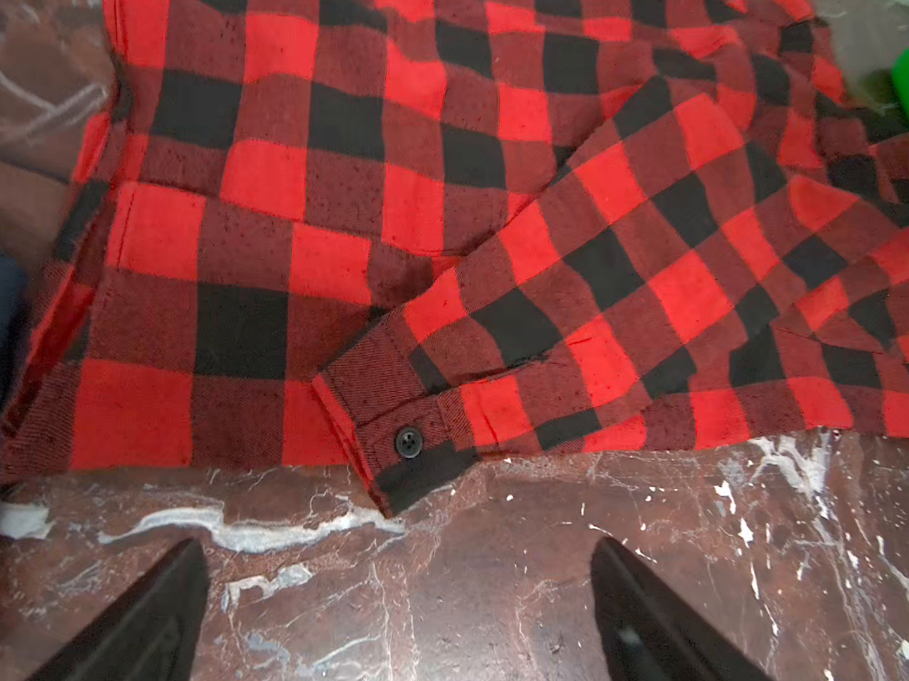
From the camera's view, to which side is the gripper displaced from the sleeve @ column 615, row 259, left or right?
Left

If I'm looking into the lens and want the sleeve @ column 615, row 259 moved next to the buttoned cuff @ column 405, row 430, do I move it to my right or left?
Right

